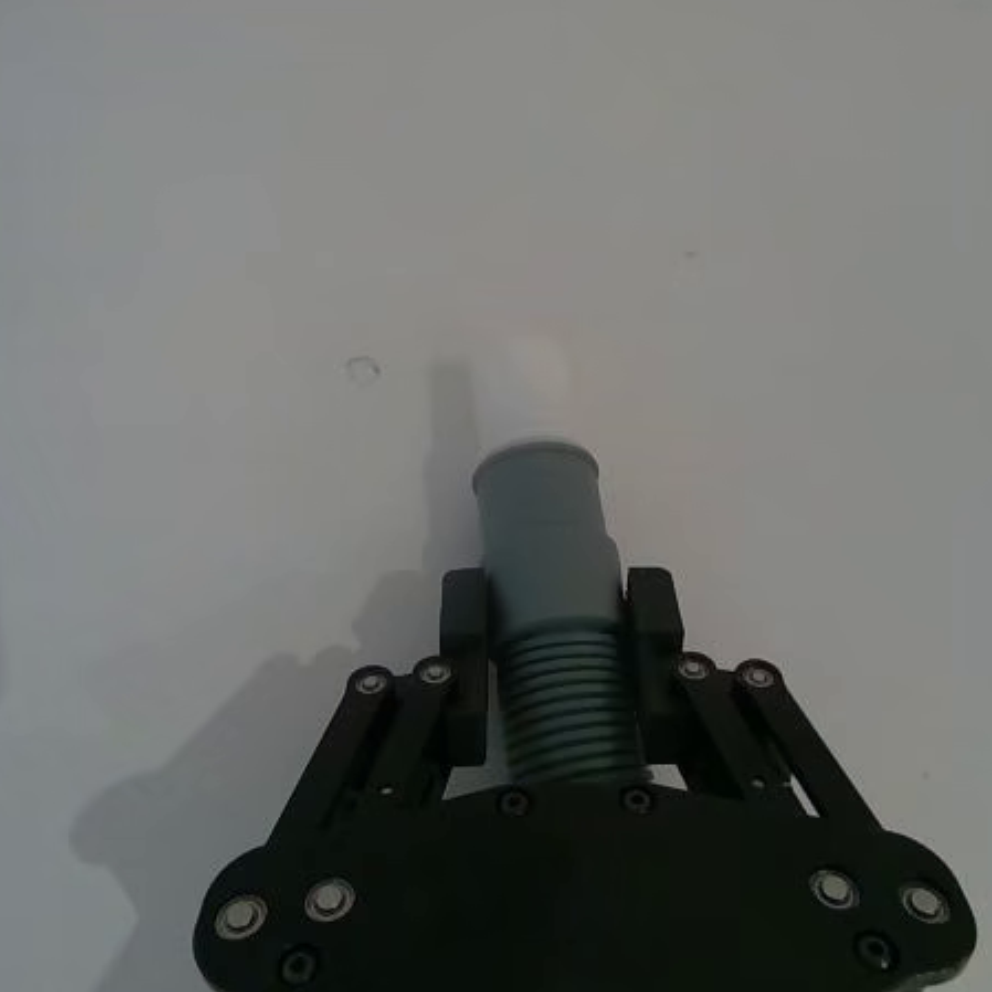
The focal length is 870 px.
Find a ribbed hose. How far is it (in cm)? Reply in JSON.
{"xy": [551, 699], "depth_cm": 14.8}
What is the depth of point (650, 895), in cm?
9.6
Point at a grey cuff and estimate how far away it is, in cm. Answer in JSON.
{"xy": [542, 511], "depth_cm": 16.4}
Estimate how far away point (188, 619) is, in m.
0.155
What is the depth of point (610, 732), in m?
0.146
